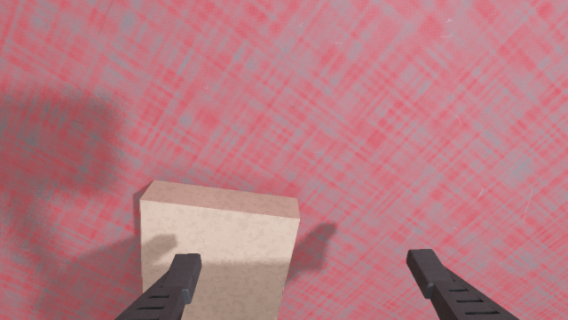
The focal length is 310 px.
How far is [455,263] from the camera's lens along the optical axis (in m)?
0.211

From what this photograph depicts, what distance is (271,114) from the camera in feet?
0.534

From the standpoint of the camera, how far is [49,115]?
15.9 cm

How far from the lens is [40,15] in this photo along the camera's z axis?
14.0cm

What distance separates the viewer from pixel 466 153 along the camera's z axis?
0.176m

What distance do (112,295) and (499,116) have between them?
266 millimetres

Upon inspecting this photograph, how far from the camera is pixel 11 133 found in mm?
162

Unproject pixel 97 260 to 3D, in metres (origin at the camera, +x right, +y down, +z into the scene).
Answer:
(-0.121, 0.065, 0.199)

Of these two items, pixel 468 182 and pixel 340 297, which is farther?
pixel 340 297

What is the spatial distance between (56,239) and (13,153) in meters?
0.058

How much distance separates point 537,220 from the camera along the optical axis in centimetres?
19.8

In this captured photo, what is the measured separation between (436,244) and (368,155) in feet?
0.276

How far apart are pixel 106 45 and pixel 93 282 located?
155 mm

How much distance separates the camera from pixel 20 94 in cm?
15.4

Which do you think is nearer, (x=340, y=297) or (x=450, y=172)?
(x=450, y=172)

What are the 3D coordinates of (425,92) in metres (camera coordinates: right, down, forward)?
(0.074, -0.035, 0.161)

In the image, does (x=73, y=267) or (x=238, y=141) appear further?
(x=73, y=267)
